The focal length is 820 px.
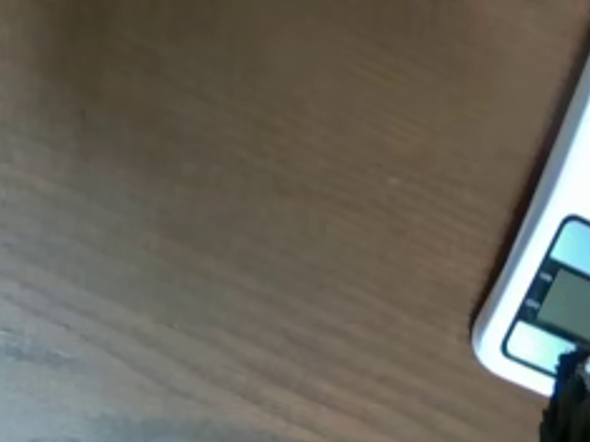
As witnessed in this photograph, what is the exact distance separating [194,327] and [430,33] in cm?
13.5

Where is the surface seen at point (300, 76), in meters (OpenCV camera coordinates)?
(0.001, -0.051, 0.288)

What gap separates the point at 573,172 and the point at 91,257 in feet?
0.550

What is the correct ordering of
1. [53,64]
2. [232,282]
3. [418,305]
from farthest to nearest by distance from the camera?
[418,305], [232,282], [53,64]

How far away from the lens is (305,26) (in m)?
0.287

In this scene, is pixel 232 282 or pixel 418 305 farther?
pixel 418 305

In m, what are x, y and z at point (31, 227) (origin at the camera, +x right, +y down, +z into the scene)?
(-0.088, 0.002, 0.265)

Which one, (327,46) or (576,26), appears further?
(576,26)

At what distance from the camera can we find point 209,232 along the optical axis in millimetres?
283

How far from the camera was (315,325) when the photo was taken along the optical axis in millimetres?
297

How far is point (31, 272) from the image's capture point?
26.7 cm

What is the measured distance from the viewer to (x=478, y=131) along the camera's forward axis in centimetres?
30.9

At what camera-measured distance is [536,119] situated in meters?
0.316

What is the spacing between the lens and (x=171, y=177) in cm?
27.8

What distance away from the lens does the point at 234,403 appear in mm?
291

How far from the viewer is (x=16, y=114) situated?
26.0cm

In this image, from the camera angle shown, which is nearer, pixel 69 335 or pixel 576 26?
pixel 69 335

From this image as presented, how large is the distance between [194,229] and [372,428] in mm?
97

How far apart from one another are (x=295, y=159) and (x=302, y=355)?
0.226 feet

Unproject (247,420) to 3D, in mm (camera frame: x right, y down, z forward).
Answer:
(-18, 69, 293)

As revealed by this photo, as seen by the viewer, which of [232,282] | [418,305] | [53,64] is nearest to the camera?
[53,64]

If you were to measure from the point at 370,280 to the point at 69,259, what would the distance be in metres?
0.107

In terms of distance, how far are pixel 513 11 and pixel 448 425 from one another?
0.153 meters
